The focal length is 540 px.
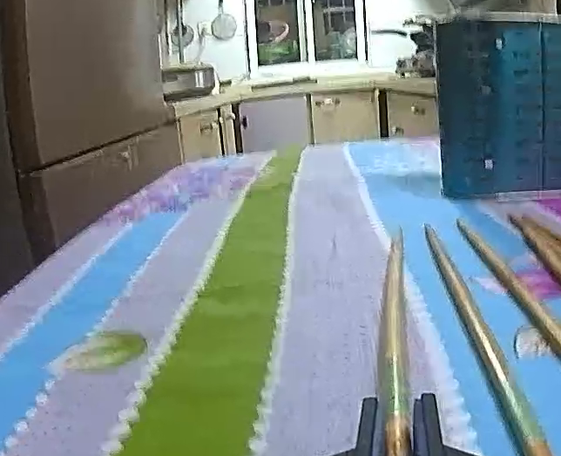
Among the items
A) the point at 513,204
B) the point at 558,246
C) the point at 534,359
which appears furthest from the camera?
the point at 513,204

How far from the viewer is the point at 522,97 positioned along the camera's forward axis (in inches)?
13.65

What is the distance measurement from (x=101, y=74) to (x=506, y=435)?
929mm

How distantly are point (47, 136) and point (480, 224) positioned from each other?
25.12 inches

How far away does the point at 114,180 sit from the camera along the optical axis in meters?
0.95

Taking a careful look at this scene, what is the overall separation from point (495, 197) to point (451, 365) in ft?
0.73

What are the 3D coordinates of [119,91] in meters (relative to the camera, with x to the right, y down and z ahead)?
(-0.320, -0.266, 0.989)

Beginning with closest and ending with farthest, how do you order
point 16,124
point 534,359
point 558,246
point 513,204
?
point 534,359, point 558,246, point 513,204, point 16,124

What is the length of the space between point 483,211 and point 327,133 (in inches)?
107.45

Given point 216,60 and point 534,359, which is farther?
point 216,60

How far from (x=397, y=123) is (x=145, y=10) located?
151.1cm

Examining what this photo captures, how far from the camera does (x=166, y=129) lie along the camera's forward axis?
1.23 meters

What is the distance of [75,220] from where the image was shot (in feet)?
2.63

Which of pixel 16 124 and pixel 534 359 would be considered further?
pixel 16 124

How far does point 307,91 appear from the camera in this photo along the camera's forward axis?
3008 mm

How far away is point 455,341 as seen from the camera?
7.92 inches

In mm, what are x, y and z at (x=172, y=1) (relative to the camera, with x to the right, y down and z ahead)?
(-750, -1457, 3210)

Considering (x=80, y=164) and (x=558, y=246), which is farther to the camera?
(x=80, y=164)

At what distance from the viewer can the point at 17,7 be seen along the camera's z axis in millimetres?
651

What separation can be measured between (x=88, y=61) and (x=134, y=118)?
21.5 cm

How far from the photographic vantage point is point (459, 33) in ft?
1.13

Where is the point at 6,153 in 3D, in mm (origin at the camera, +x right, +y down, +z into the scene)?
(-406, -115, 705)

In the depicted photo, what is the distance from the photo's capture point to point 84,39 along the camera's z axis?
836 millimetres
